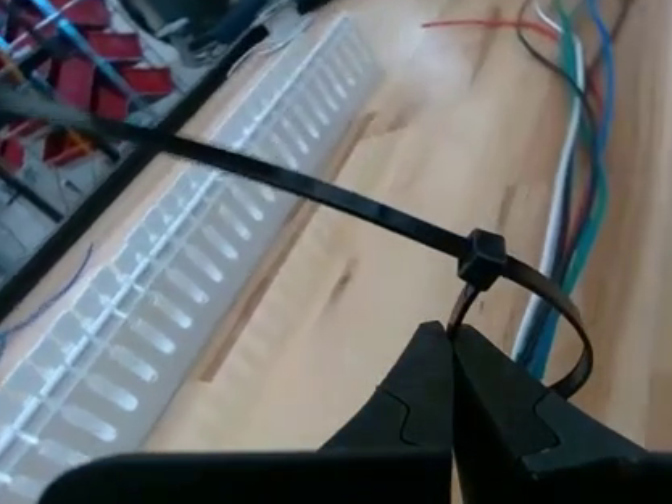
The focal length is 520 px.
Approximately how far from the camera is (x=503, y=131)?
9.37 inches

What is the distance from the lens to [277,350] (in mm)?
225

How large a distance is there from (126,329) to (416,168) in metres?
0.15

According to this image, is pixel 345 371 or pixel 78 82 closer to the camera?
pixel 345 371

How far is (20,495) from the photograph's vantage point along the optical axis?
0.20 m

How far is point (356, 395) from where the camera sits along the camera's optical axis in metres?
0.18

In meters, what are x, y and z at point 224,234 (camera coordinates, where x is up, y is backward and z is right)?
(0.009, -0.275, -0.055)

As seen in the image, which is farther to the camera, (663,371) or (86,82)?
(86,82)

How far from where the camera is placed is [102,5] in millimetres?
3590

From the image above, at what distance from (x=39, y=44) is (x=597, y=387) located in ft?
10.54

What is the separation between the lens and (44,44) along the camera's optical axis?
2.77 meters

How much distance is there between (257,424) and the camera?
7.87 inches

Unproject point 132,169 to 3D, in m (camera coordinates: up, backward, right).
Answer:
(0.089, -0.602, -0.219)

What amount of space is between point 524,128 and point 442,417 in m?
0.20

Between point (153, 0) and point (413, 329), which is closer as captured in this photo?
point (413, 329)

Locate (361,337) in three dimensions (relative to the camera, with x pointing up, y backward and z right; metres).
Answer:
(-0.032, -0.199, 0.010)

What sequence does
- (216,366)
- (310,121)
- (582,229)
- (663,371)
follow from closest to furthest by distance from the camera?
(663,371), (582,229), (216,366), (310,121)

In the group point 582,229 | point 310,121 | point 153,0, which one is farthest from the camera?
point 153,0

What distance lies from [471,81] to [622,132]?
0.12m

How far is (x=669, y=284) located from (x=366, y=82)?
0.896 ft

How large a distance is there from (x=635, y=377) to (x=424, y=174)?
5.95 inches

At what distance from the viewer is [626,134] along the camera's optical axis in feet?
0.61

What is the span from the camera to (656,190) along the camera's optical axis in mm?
160
